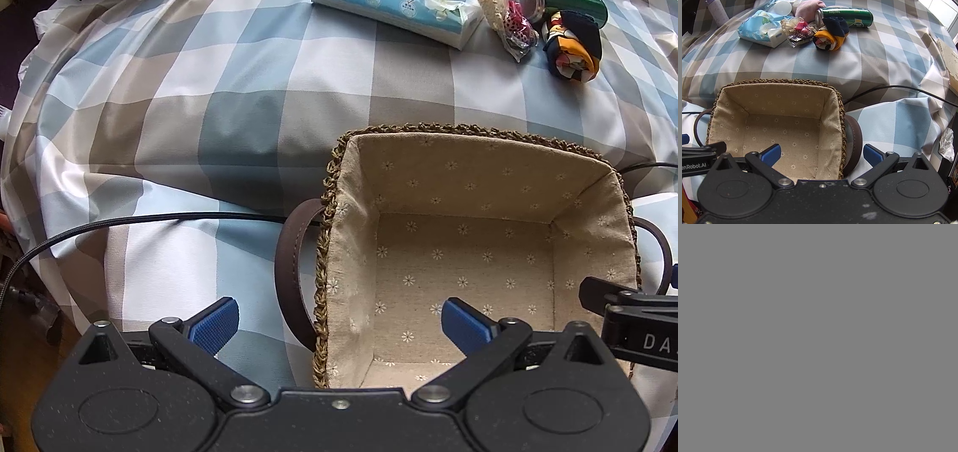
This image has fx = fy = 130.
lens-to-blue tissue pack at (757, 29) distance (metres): 0.20
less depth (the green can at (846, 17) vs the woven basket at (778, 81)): woven basket
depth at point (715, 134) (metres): 0.17
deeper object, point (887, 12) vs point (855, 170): point (887, 12)
